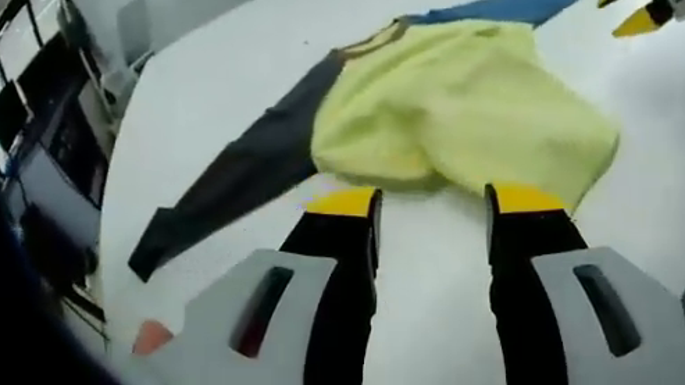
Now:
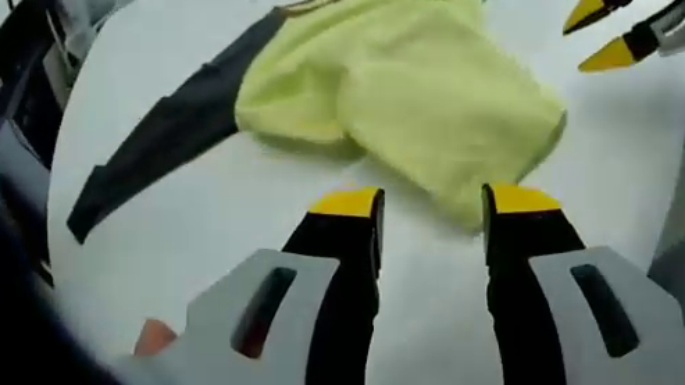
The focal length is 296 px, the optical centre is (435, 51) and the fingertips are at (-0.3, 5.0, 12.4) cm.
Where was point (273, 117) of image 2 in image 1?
[352, 158]
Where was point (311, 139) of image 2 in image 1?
[396, 177]
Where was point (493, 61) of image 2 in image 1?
[553, 91]
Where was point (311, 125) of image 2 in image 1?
[394, 164]
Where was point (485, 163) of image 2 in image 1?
[555, 184]
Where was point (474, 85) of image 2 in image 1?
[541, 115]
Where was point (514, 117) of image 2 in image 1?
[577, 142]
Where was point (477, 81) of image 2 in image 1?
[542, 112]
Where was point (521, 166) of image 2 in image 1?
[583, 184]
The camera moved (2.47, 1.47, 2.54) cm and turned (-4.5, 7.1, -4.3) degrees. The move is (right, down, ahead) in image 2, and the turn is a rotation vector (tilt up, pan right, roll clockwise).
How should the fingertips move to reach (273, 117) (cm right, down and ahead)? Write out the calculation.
Match in image 1: (352, 158)
Lens distortion: too large to triangulate
Estimated depth ≈ 21.7 cm
Right of the camera ≈ -13.6 cm
Down from the camera ≈ 5.5 cm
From the fingertips = (right, down, depth) − fingertips = (-13.6, 5.5, 21.7) − (-0.3, 5.0, 12.4) = (-13.3, 0.5, 9.3) cm
Between the fingers? no
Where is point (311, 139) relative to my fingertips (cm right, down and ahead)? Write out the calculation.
Match in image 1: (396, 177)
Lens distortion: too large to triangulate
Estimated depth ≈ 19.7 cm
Right of the camera ≈ -9.1 cm
Down from the camera ≈ 6.4 cm
From the fingertips = (right, down, depth) − fingertips = (-9.1, 6.4, 19.7) − (-0.3, 5.0, 12.4) = (-8.8, 1.4, 7.3) cm
Between the fingers? no
